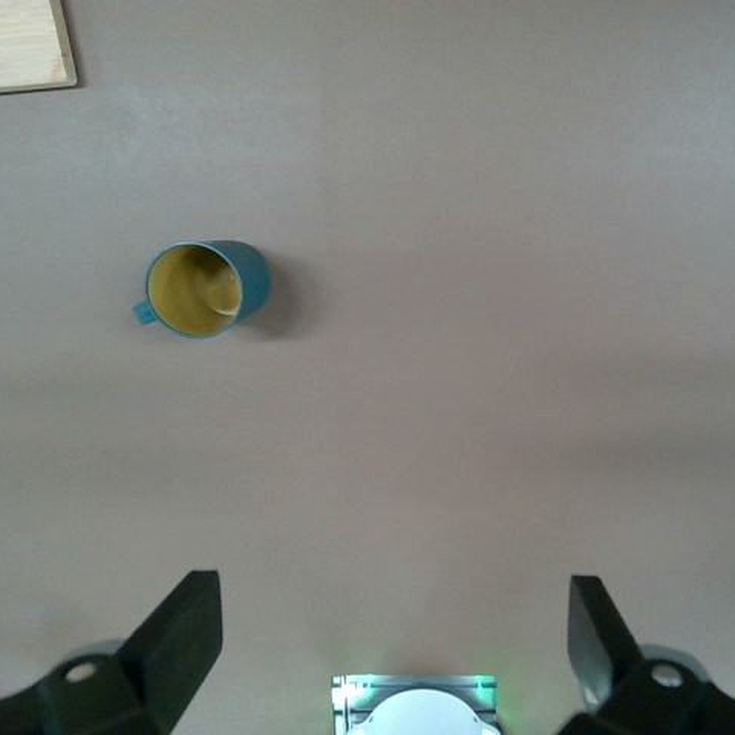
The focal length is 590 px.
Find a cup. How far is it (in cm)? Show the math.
Position in the image: (207, 284)
Opposite edges: (146, 289), (268, 289)
Apparent size = 268 - 146 = 122 px
Real size ≈ 11.0 cm
Depth = focal length · real size / apparent size = 590 · 11.0 / 122 = 53.2 cm
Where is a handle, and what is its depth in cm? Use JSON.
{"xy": [146, 314], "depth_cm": 51.5}
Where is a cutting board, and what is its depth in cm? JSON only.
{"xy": [5, 45], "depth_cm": 52.6}
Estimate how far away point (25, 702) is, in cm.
10.3
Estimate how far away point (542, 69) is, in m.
0.538
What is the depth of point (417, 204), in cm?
56.7
